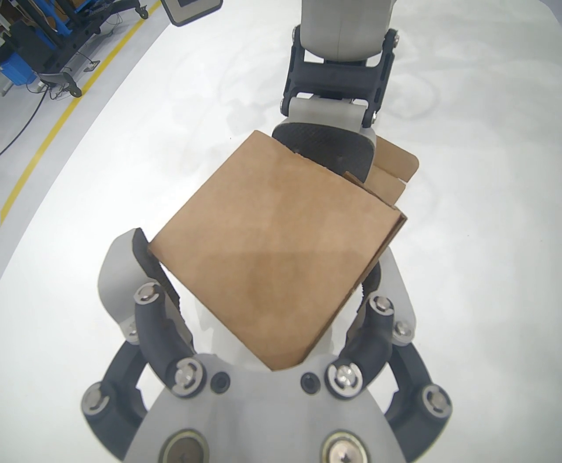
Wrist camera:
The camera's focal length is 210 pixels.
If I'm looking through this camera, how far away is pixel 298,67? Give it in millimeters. around 101 millimeters
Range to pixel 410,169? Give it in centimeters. around 17.4 centimeters
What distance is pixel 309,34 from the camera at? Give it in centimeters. around 8.9 centimeters
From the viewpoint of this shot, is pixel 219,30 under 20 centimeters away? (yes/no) no
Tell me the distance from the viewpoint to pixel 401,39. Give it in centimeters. around 23.4 centimeters
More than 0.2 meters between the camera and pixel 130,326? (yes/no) no
